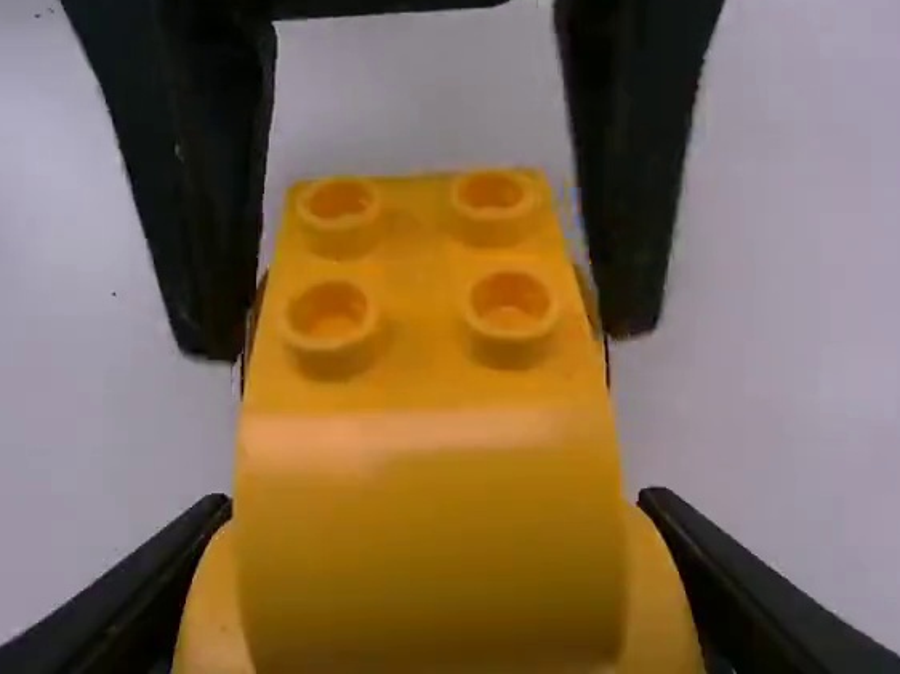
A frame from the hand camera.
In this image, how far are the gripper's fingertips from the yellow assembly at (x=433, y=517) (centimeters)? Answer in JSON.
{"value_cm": 4.4}
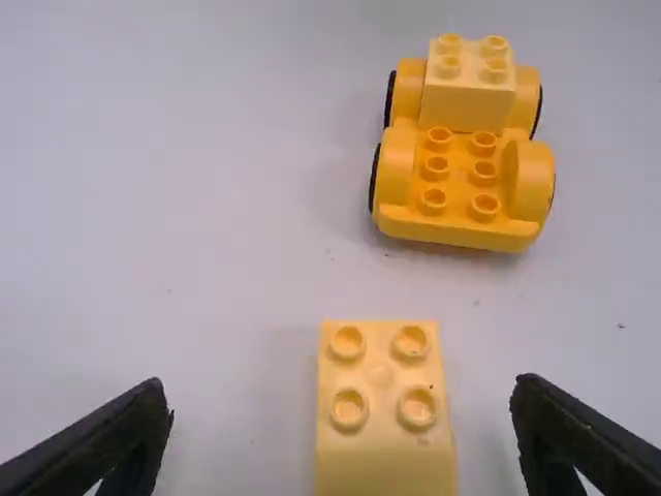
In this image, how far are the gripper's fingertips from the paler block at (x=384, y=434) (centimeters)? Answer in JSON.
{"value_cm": 1.3}
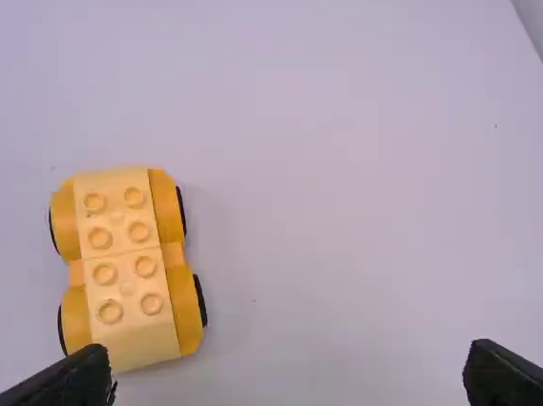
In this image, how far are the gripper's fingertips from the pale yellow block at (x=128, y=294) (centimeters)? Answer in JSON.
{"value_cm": 8.9}
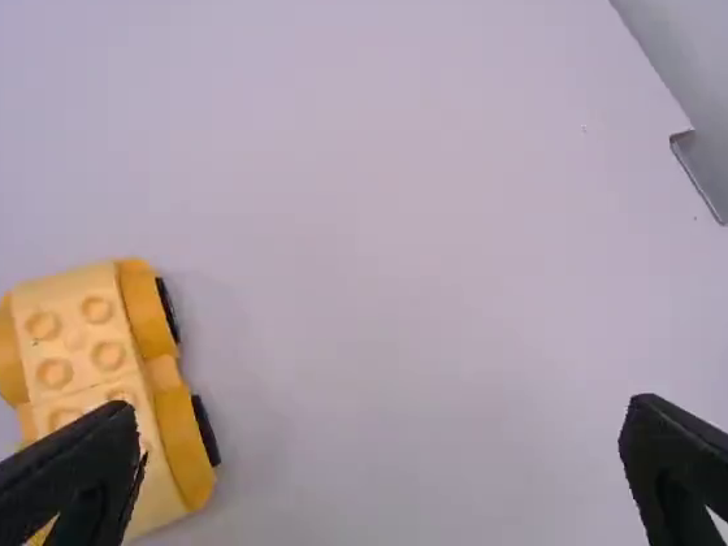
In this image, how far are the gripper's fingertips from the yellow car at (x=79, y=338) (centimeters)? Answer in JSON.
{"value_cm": 12.0}
